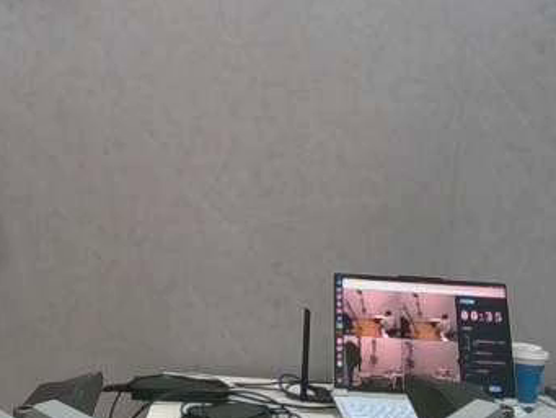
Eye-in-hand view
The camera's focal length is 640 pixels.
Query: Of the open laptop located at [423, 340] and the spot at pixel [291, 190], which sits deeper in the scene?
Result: spot at pixel [291, 190]
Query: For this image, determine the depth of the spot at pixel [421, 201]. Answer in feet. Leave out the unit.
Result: 4.7
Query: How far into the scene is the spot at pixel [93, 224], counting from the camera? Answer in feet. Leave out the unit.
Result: 4.5
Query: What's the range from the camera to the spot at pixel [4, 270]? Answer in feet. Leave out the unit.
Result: 4.5
